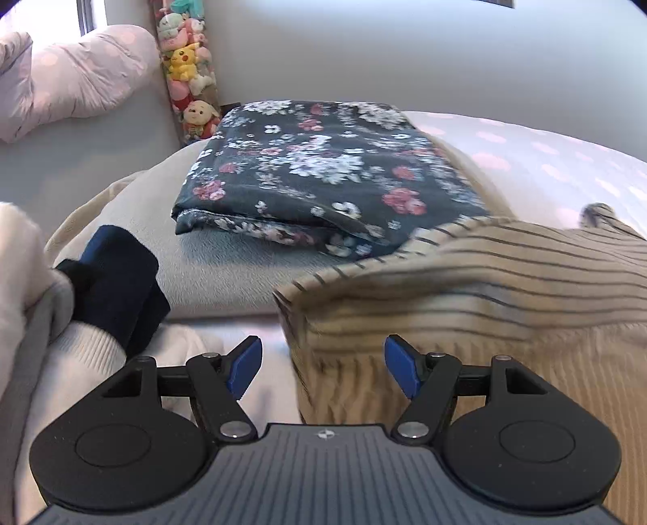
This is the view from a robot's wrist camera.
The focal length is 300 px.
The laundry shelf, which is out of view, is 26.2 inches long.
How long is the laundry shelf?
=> 26.2 inches
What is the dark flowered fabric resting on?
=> A folded grey cloth
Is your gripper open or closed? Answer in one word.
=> Open
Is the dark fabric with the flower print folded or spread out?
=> The dark flowered fabric is folded into a neat bundle.
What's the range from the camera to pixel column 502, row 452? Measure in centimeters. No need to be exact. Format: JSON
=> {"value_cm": 5}
